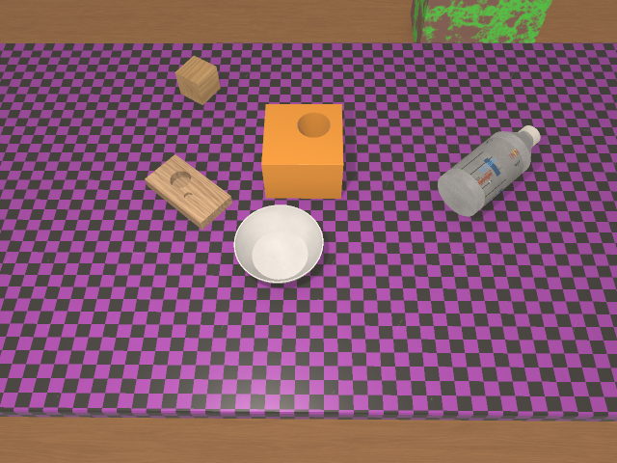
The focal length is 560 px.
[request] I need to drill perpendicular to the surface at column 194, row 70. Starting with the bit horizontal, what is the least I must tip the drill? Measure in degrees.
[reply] 90
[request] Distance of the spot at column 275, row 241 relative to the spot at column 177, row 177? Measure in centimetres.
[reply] 18.1
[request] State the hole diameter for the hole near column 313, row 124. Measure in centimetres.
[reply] 4.5
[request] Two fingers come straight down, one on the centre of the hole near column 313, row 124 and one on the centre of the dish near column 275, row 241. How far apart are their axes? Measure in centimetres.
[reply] 16.8
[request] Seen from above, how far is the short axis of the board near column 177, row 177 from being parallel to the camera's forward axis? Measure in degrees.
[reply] 41
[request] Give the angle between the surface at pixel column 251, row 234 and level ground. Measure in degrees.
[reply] 56
